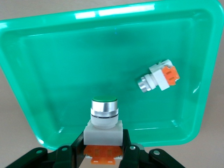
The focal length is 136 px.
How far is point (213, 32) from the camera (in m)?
0.184
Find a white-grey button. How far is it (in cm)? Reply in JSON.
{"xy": [104, 121], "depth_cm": 12.7}
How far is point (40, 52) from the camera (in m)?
0.230
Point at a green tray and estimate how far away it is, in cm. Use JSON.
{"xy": [52, 70], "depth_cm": 24.5}
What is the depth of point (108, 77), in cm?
24.9
